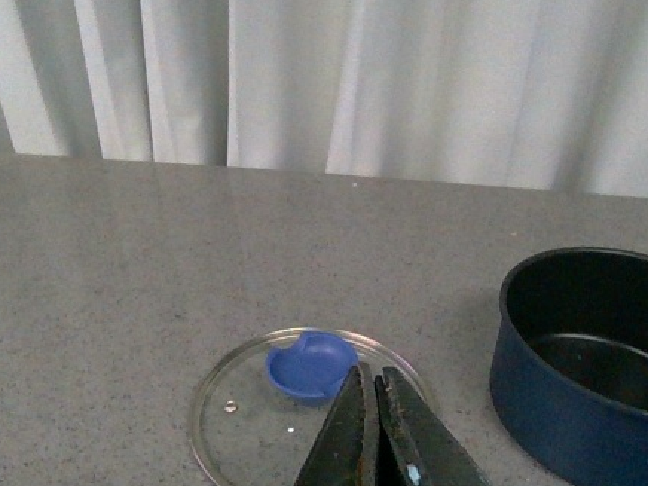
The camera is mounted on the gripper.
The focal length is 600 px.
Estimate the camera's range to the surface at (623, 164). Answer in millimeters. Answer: 701 mm
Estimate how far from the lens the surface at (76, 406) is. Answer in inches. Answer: 16.2 in
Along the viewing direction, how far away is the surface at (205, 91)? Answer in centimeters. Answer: 72.2 cm
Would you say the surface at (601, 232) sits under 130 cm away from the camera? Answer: yes
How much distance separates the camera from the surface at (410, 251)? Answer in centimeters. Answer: 60.0 cm
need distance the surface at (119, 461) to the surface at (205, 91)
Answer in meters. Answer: 0.477 m
